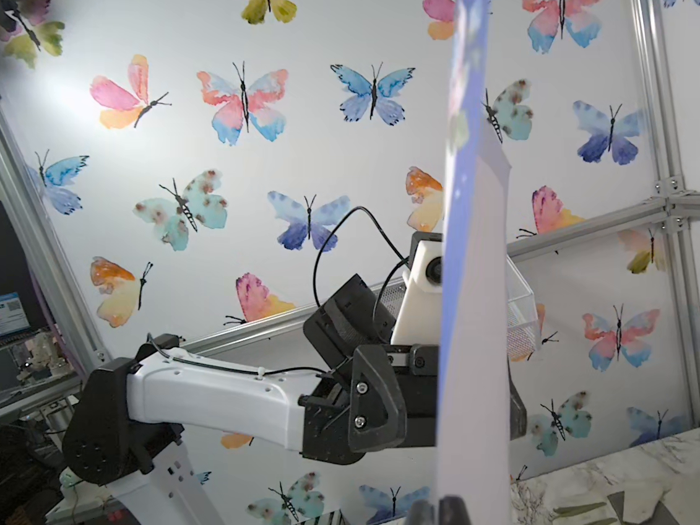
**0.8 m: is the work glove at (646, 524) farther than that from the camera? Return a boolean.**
False

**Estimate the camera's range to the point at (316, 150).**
Approximately 0.743 m

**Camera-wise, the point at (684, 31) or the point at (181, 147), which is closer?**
The point at (684, 31)

